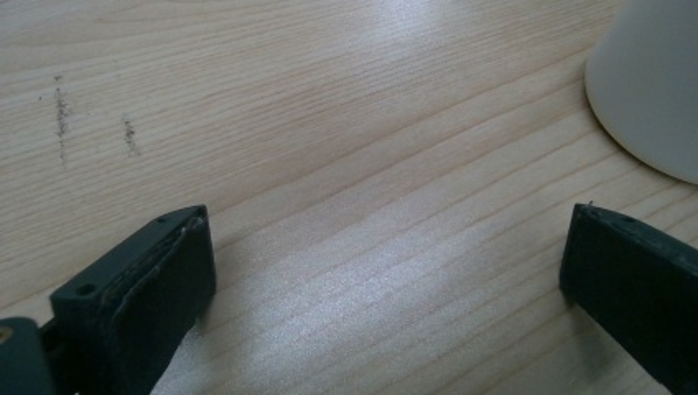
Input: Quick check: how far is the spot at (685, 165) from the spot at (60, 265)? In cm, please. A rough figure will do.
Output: ~20cm
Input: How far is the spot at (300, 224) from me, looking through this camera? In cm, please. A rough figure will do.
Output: Around 11cm.
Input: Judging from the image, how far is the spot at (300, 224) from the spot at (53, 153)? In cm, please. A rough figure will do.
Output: Just about 9cm.
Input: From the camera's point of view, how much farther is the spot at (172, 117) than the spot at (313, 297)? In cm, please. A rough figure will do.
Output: I'd say 2cm.
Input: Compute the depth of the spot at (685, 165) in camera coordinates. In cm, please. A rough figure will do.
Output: Estimated at 12cm.
